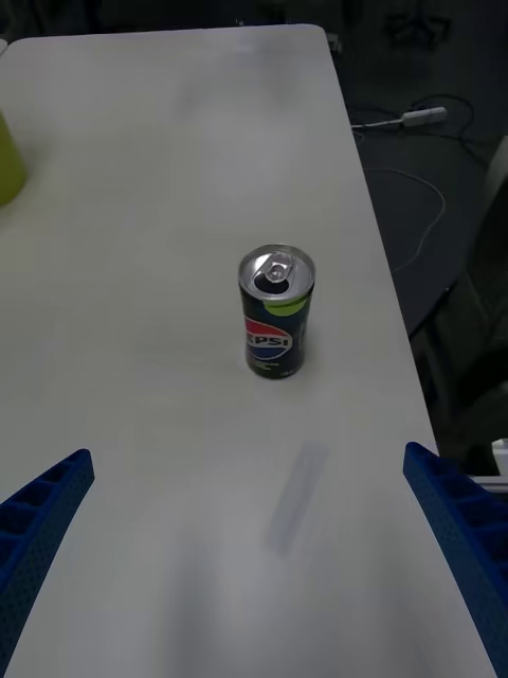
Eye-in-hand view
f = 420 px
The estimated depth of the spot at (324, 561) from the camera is 0.27 meters.
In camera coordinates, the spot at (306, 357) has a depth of 0.36 meters.
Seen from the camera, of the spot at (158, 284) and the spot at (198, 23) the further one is the spot at (198, 23).
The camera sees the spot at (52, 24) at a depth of 2.75 meters.
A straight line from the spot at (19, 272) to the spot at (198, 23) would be 3.27 meters long.
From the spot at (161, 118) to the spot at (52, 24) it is 3.04 meters.
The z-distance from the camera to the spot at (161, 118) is 0.60 meters.
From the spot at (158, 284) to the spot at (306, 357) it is 0.17 meters.
